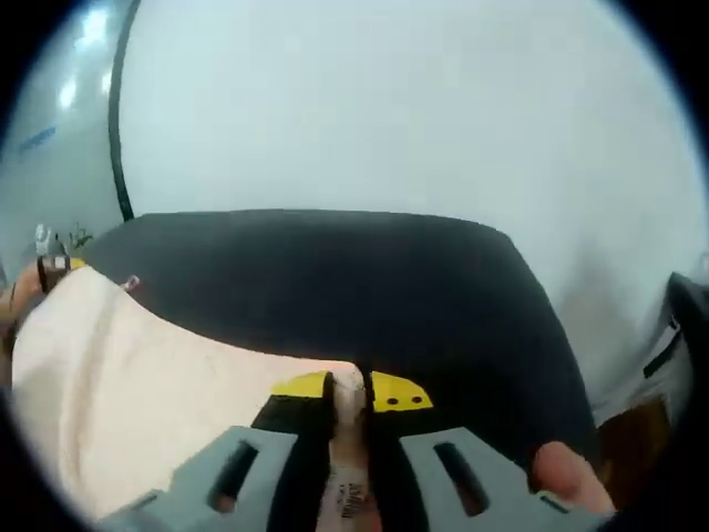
### Quick one: depth of the spot at (229, 256)?
That's 0.257 metres.

### the black table seen at (366, 266) or the spot at (271, 169) nearer to camera
The black table seen at (366, 266), it seems.

### Work out whether the spot at (177, 122) or the spot at (497, 90) is the more distant one.
The spot at (177, 122) is deeper.

### Report the depth value at the spot at (448, 330).
The depth is 0.147 metres.

